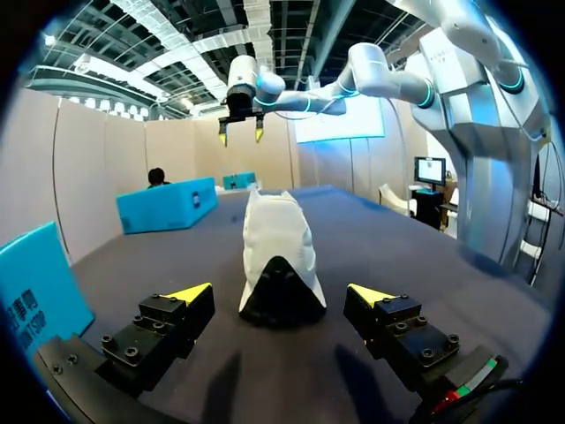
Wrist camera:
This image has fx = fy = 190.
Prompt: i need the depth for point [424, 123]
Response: Roughly 19.0 inches.

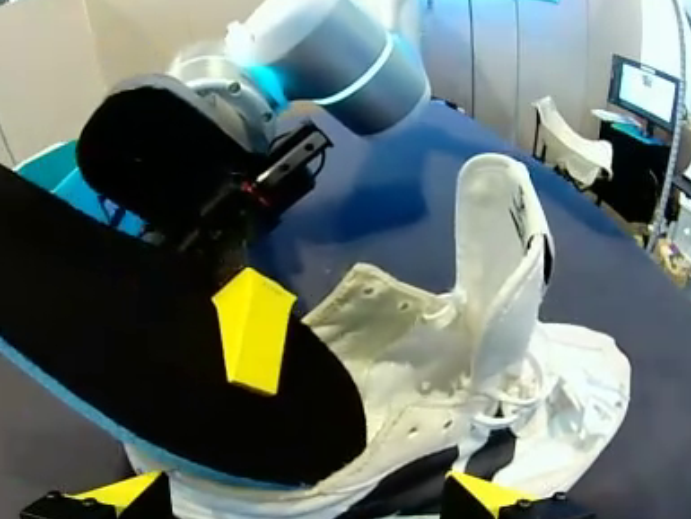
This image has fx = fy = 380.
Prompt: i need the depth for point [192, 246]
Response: Roughly 6.7 inches.

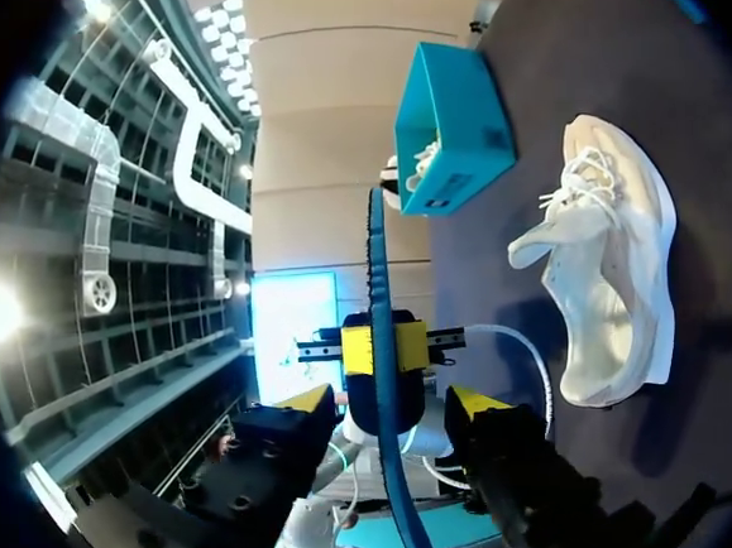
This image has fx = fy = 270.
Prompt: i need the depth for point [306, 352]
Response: Roughly 8.0 inches.

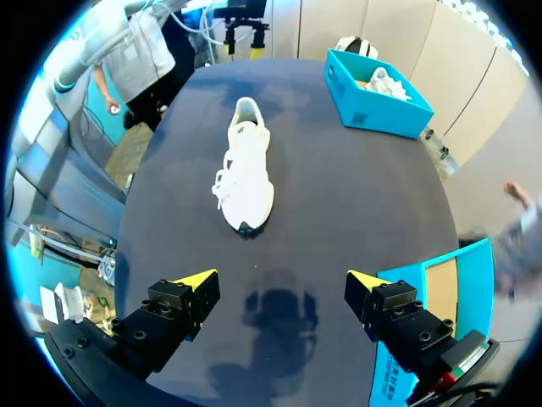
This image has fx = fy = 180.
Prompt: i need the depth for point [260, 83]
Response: Roughly 22.3 inches.

